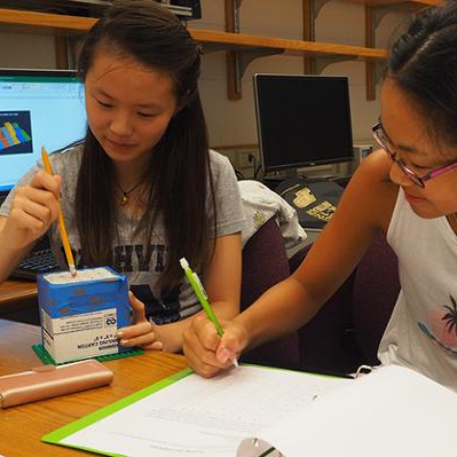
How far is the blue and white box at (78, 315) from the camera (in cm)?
96.9
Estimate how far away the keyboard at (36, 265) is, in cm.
156.5
